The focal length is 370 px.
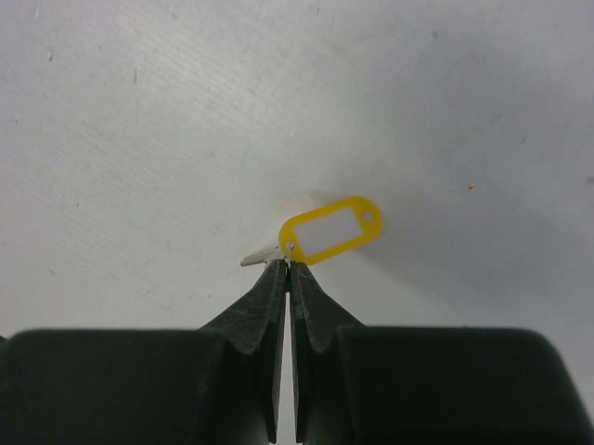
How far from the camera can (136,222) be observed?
196 millimetres

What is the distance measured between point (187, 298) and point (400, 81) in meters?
0.166

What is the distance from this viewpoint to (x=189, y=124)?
164 millimetres

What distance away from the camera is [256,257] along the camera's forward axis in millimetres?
195

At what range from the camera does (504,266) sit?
0.174m

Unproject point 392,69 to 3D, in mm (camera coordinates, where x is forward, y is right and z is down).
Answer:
(139, 37, -58)

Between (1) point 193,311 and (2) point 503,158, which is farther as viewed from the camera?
(1) point 193,311

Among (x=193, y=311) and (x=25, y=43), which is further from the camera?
(x=193, y=311)

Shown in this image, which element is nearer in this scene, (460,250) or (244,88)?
(244,88)

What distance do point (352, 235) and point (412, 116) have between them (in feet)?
0.189

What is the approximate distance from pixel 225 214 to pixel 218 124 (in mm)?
46

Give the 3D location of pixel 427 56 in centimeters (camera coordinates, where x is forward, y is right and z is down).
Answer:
(13.5, 4.9, -6.2)

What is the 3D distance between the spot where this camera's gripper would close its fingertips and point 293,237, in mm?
19

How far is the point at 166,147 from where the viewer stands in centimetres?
17.1

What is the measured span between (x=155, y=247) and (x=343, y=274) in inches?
4.11

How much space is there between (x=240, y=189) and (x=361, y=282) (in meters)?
0.079

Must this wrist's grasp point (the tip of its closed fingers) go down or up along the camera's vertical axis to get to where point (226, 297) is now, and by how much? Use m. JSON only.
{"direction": "down", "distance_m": 0.025}

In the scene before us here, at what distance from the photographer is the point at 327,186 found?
168mm

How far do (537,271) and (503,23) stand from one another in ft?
0.368

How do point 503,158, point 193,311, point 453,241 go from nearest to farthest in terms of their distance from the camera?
point 503,158, point 453,241, point 193,311

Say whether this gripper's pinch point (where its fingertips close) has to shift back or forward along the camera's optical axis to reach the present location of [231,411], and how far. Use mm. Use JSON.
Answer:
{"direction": "back", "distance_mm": 109}

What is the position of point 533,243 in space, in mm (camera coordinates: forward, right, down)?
(166, 109, 10)

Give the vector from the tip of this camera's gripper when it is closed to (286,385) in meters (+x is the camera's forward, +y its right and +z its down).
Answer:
(-0.033, 0.000, 0.034)

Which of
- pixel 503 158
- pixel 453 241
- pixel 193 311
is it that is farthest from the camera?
pixel 193 311

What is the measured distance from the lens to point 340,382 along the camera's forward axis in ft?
0.104

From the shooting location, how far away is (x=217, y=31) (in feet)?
0.468

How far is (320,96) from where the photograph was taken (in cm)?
14.9
